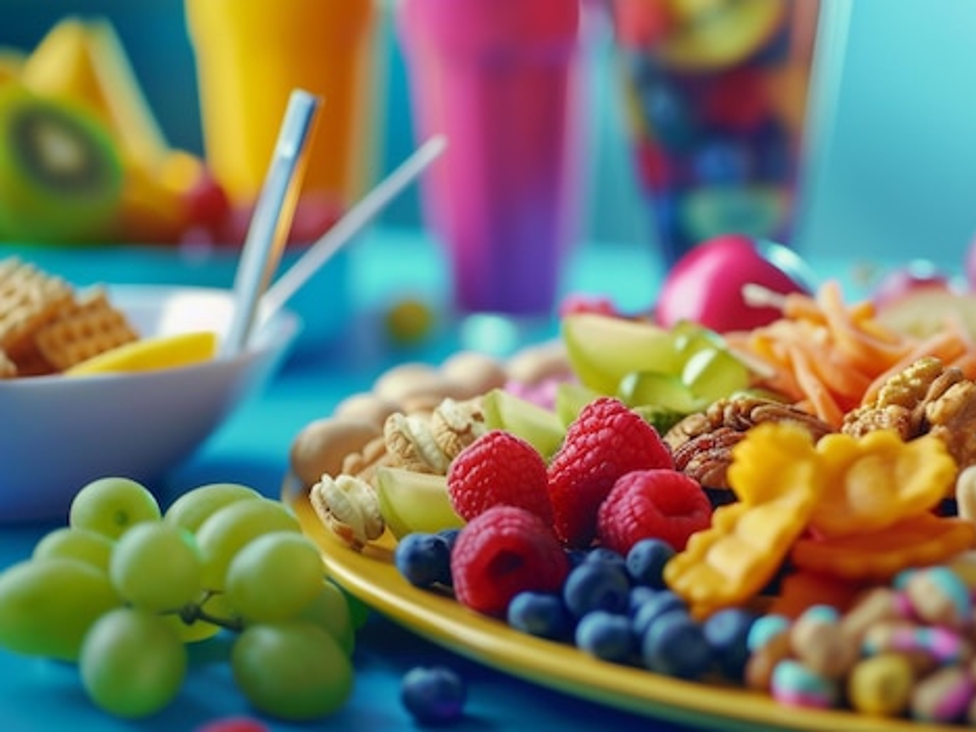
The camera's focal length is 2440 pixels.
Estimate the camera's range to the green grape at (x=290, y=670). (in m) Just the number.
0.433
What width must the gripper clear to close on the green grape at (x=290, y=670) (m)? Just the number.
0.018
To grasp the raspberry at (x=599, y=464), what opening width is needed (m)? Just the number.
0.022
